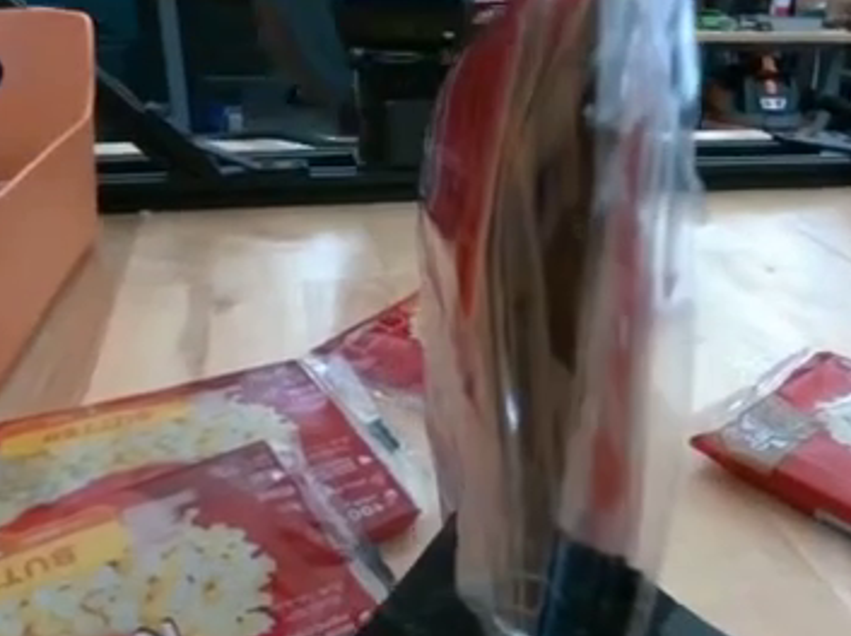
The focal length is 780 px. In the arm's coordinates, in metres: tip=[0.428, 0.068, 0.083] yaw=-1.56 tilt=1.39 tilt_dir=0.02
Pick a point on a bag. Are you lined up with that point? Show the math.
Bag: pixel (570, 331)
Where the gripper would land if lowered straight down: (491, 537)
Error right in the image ~ 0.005 m
Error up in the image ~ -0.019 m, after correcting for the viewing angle (in raw pixels, the point is above the landing spot)
Image right, in the arm's axes = (cos(yaw), sin(yaw)) = (cos(-1.56), sin(-1.56)) = (0.011, -1.000)
Image up, in the arm's axes = (-sin(yaw), cos(yaw)) = (1.000, 0.011)
Move = error right * image right + error up * image up = 0.005 * (0.011, -1.000) + (-0.019) * (1.000, 0.011) = (-0.019, -0.005) m
Goal = tip + move = (0.428, 0.068) + (-0.019, -0.005) = (0.409, 0.063) m
Distance to move = sqrt((-0.019)**2 + (-0.005)**2) = 0.01965 m
Lined up (within 0.02 m)? 0.01965 < 0.02, so yes
